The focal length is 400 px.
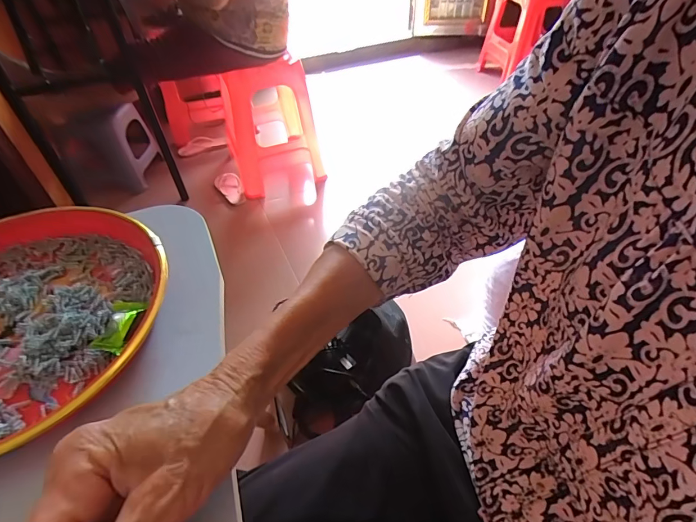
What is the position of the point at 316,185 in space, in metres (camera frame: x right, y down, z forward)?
(-0.145, -0.344, 1.810)

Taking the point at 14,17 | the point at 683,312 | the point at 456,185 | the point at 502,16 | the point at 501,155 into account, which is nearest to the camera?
the point at 683,312

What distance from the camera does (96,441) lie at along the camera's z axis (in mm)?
177

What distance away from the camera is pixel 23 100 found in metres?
1.39

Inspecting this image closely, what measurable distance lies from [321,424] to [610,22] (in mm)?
628

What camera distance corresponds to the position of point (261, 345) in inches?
9.01

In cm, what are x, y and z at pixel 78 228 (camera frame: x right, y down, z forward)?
(-24.7, -3.0, 36.2)

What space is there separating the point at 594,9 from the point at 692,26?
0.154ft

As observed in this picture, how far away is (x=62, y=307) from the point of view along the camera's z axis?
0.30 metres

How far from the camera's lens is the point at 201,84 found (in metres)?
2.28

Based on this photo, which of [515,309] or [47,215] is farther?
[47,215]

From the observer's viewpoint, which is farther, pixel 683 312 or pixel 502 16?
pixel 502 16

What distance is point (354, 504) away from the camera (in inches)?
13.76

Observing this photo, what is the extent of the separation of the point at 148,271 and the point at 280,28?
1337 millimetres

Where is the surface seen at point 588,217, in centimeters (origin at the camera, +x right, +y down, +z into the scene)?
(14.2, -2.5, 23.3)

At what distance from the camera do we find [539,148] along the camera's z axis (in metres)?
0.24

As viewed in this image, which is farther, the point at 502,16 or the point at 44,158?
the point at 502,16

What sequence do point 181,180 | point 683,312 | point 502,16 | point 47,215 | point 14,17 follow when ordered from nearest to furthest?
1. point 683,312
2. point 47,215
3. point 14,17
4. point 181,180
5. point 502,16

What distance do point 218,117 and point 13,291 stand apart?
6.278 feet

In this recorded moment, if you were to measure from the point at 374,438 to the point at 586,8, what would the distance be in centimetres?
36.3

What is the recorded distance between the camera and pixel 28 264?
13.62 inches

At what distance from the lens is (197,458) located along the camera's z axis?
18.2 centimetres

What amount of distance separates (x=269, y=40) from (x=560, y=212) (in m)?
1.43
